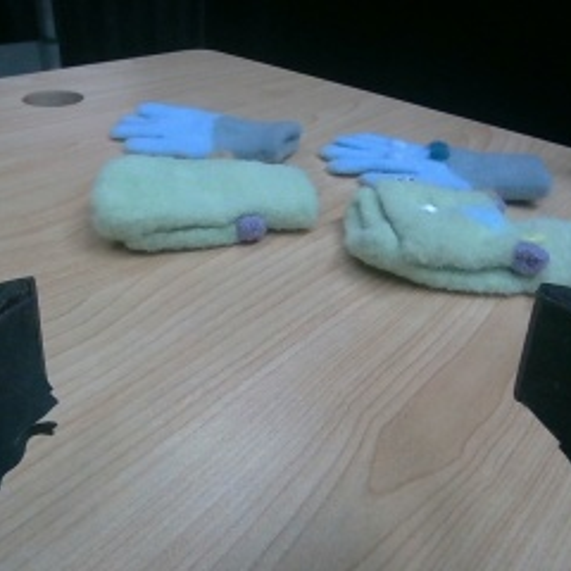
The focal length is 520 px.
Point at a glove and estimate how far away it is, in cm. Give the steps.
Position in the image: (167, 129)
Endpoints: (118, 125), (298, 143)
Size in the image = √((298 − 118)² + (143 − 125)²) = 181 px
True size ≈ 12.8 cm
Distance from the camera = focal length × true size / size in the image = 520 × 12.8 / 181 = 36.8 cm
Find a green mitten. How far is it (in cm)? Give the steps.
Position in the image: (172, 203)
Endpoints: (93, 203), (317, 203)
Size in the image = 317 − 93 = 224 px
True size ≈ 11.0 cm
Distance from the camera = focal length × true size / size in the image = 520 × 11.0 / 224 = 25.5 cm
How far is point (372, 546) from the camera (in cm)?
13.3
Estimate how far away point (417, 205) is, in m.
0.240
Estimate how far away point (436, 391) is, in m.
0.180
